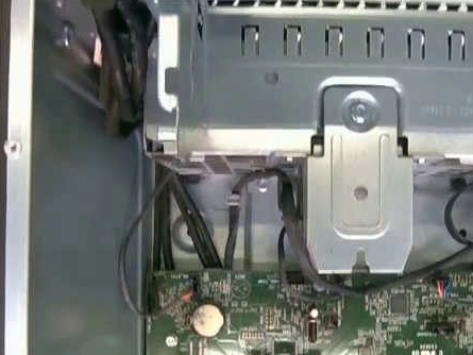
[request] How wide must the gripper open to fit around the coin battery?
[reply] approx. 2.0 centimeters
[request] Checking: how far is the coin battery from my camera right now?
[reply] approx. 26.3 centimeters
